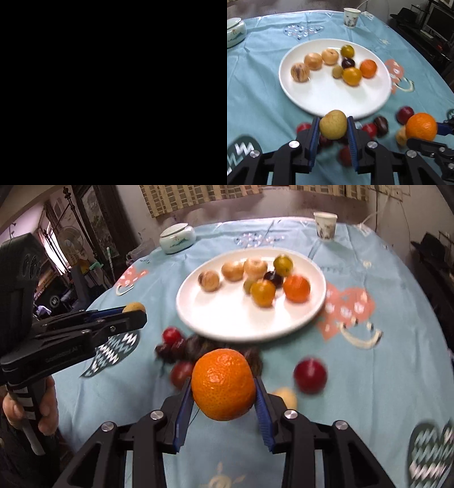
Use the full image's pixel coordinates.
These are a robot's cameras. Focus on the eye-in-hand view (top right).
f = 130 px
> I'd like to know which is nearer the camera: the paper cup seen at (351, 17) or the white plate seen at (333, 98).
The white plate
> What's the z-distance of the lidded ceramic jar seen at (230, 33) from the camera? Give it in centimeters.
29.7 centimeters
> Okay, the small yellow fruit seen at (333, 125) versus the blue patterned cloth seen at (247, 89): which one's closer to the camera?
The small yellow fruit
